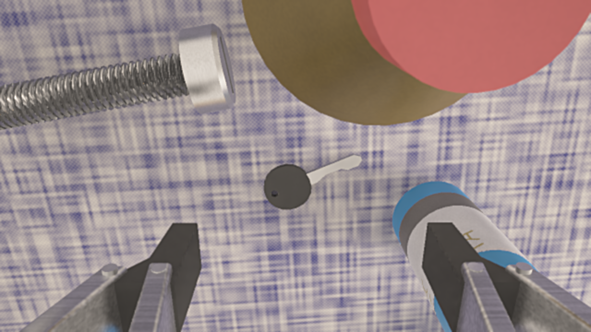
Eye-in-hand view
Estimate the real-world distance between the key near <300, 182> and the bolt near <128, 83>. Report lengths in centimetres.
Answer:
9.9
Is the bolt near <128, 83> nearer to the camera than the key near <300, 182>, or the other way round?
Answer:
bolt
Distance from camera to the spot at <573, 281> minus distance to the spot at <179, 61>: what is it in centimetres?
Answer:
8.2
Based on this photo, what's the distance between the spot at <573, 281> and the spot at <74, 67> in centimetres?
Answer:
30.9
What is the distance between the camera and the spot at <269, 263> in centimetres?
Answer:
26.1
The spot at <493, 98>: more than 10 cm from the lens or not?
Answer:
Yep
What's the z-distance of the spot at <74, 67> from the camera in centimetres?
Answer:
21.6
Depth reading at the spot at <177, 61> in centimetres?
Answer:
19.4
